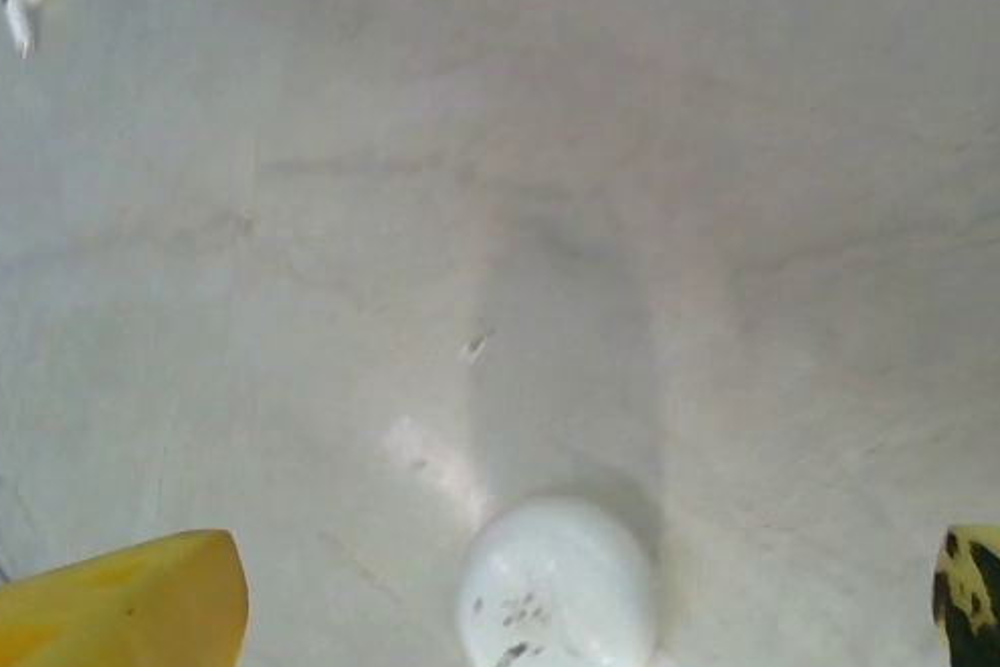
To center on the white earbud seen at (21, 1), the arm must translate left.
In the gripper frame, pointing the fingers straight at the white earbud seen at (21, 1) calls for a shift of 8.3 inches left and 1.3 inches up.
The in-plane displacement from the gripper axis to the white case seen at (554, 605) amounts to 0.2 inches left and 2.9 inches down.
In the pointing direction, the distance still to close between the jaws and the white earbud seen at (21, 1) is 9.5 inches.
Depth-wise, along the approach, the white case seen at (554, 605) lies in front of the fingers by 2.3 inches.
